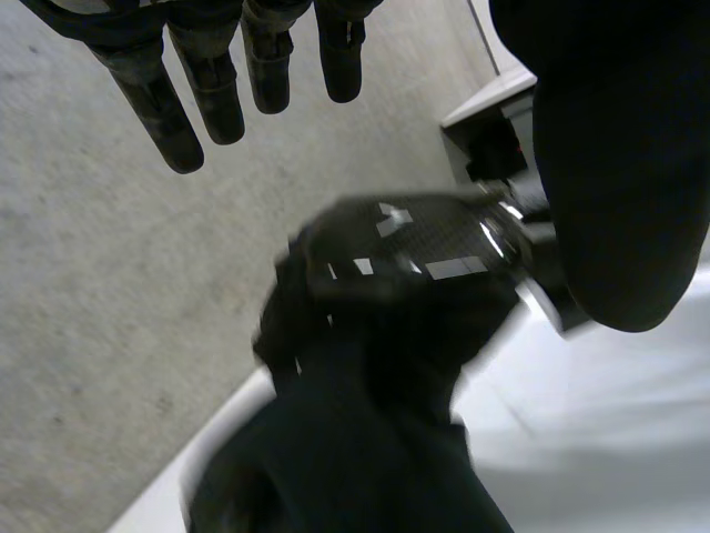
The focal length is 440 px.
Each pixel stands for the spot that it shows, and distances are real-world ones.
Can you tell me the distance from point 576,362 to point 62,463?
60.4 centimetres

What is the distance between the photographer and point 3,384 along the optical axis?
1.672 ft

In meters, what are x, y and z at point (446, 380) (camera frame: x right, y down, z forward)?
(0.041, 0.050, 0.198)

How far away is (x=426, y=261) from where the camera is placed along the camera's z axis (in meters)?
0.178

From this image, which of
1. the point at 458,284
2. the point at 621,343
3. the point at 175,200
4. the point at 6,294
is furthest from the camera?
the point at 175,200

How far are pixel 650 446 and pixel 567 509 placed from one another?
73mm

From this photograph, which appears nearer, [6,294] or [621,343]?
[621,343]

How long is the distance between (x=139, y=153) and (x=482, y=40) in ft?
7.401

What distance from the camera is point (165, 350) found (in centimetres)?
66.8

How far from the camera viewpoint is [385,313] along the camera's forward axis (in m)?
0.175

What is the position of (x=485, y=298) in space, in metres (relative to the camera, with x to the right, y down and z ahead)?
(0.055, 0.012, 0.186)

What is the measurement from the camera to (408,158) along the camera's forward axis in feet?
4.677

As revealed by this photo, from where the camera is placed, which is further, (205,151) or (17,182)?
(205,151)

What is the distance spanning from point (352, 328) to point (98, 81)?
720mm

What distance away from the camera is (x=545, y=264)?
0.617ft

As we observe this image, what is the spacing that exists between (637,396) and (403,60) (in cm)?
148.2

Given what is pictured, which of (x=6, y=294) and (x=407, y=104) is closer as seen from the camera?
(x=6, y=294)

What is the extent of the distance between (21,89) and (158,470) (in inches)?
22.23

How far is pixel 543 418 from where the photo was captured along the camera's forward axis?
36.3cm

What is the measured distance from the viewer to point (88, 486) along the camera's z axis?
0.551 metres

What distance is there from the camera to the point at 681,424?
0.299 metres

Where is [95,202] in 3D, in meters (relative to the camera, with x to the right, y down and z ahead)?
(-0.383, -0.100, 0.637)

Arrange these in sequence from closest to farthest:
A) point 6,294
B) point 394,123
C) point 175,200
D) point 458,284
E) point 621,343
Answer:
point 458,284 → point 621,343 → point 6,294 → point 175,200 → point 394,123
